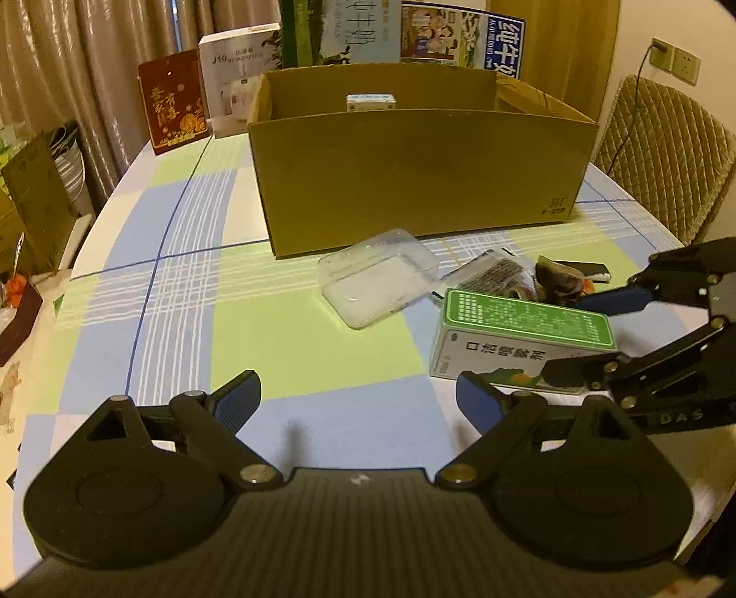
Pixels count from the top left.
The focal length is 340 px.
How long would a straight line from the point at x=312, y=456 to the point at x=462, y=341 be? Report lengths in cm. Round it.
Just about 11 centimetres.

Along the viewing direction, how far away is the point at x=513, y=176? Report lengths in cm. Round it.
The point at x=513, y=176 sits about 29 centimetres away.

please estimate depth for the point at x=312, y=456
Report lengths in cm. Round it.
Depth: 18 centimetres.

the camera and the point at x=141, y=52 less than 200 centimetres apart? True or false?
True.

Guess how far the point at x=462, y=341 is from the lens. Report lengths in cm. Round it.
The point at x=462, y=341 sits about 19 centimetres away.

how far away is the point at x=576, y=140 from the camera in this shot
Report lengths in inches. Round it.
Roughly 11 inches from the viewpoint.

